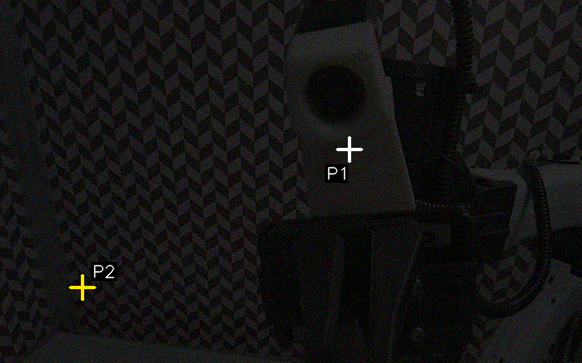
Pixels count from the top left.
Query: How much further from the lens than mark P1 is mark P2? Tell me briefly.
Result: Estimated 69.3 centimeters.
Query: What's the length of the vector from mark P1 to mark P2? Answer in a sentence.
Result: They're about 86.1 centimeters apart.
